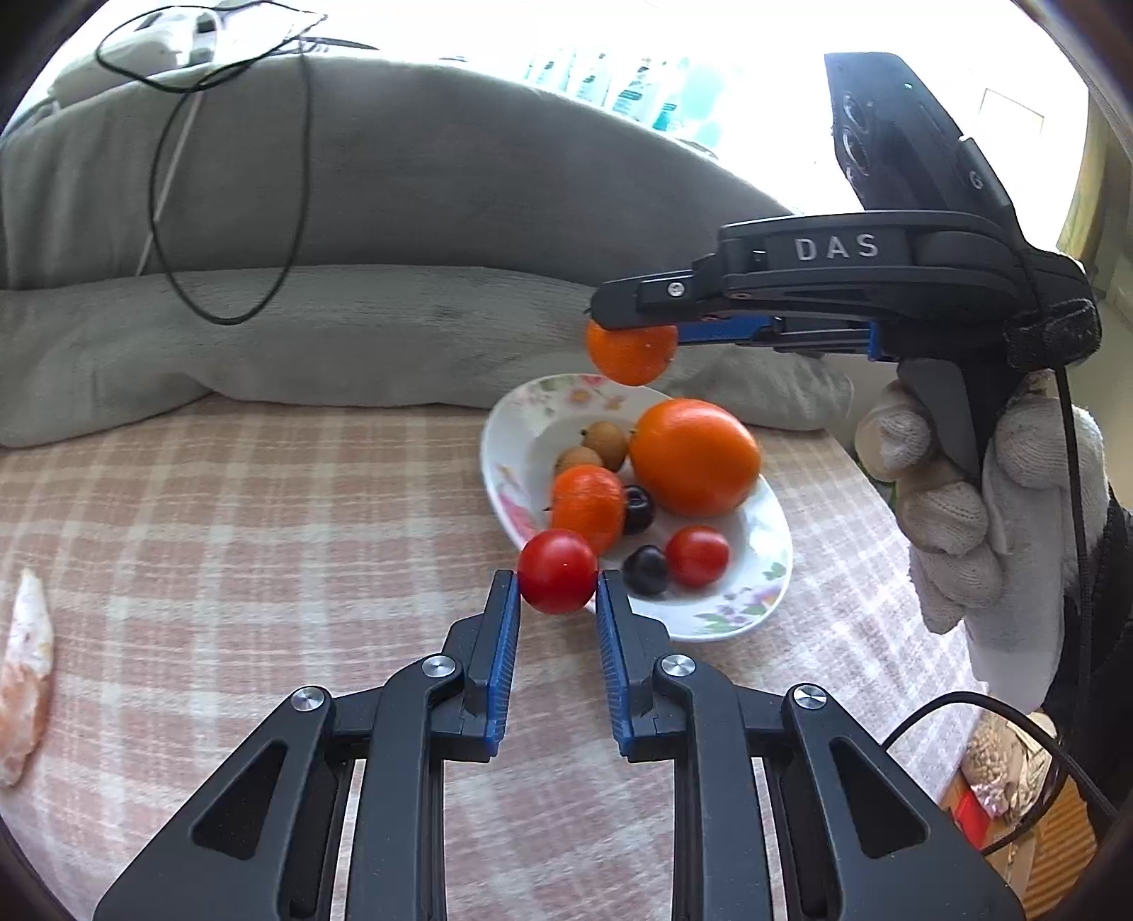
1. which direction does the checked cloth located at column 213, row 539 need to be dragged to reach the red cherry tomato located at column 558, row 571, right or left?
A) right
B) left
A
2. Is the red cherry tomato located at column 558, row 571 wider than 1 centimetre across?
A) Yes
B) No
A
